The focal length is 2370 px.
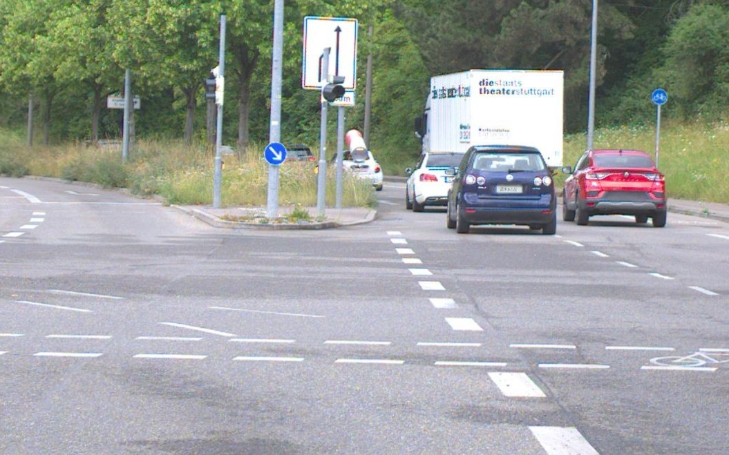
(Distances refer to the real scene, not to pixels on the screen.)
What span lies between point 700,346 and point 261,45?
46223mm

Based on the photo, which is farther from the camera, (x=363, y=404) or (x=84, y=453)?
(x=363, y=404)

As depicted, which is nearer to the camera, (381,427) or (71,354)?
(381,427)

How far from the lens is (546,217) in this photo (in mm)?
40443

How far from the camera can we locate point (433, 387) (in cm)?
1482

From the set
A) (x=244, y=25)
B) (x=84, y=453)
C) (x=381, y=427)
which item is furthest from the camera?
(x=244, y=25)

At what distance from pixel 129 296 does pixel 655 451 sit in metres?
12.2

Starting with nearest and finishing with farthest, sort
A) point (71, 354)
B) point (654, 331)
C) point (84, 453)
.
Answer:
point (84, 453) < point (71, 354) < point (654, 331)

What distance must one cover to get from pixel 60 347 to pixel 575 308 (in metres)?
6.85

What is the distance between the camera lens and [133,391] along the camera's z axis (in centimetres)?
1403

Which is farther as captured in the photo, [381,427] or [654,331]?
[654,331]

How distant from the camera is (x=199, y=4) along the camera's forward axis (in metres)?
61.1

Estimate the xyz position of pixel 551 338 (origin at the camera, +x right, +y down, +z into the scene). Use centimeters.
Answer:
(147, 87, 1868)

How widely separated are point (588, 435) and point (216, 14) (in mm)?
49262

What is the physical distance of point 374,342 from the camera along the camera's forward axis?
18.2m

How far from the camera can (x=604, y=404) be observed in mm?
13751

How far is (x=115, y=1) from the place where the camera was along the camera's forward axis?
252ft

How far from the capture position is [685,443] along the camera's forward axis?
12004 millimetres

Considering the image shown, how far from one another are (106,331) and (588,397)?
18.8 ft

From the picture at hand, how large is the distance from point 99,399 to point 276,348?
13.0 feet

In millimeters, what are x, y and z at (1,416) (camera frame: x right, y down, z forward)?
(-1941, 1004, 12701)

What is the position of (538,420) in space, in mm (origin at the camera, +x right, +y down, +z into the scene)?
(951, 1043, 12939)

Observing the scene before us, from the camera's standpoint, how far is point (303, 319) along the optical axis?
20.6 metres
